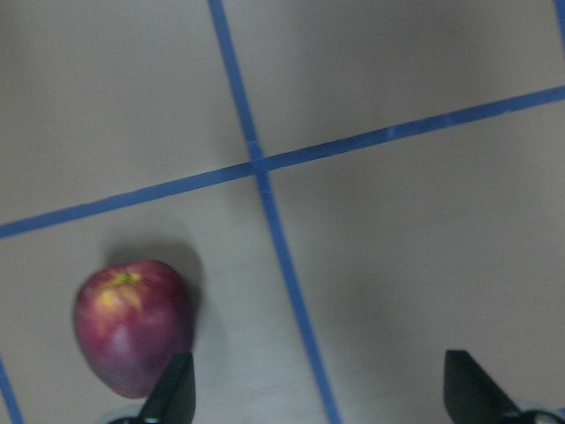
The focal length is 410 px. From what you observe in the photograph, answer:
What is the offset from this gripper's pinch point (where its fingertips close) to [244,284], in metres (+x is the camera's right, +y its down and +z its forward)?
(-0.044, -0.003, 0.152)

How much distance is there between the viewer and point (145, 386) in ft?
0.904

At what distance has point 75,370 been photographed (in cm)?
31.8

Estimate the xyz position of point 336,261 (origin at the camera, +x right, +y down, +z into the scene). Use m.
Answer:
(0.039, 0.037, 0.310)

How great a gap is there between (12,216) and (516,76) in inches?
15.20

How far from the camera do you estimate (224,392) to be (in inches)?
12.61

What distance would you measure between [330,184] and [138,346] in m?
0.174

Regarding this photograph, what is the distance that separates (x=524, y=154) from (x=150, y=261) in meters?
0.289

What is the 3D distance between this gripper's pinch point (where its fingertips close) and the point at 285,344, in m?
0.163

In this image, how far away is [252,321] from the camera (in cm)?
31.5

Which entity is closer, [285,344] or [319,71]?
[319,71]

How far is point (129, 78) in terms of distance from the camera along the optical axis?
0.296 meters

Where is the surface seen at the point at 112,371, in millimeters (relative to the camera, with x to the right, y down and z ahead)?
(-113, 104, 269)

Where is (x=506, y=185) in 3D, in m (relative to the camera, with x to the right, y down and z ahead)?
(0.165, -0.021, 0.305)

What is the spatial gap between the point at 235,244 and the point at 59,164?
0.142 metres

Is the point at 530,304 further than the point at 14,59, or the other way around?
the point at 530,304

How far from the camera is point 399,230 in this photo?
30.8 cm

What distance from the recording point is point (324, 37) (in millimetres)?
292

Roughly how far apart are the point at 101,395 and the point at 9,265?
0.122 meters

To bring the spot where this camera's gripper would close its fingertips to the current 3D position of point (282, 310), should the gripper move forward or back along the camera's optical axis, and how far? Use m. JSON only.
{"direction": "forward", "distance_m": 0.154}

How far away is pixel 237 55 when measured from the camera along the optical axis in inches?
11.55

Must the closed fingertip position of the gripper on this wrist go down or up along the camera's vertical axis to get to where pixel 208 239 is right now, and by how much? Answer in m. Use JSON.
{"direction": "up", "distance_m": 0.038}

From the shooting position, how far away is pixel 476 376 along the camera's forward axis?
0.405 ft

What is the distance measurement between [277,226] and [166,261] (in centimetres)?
8.8
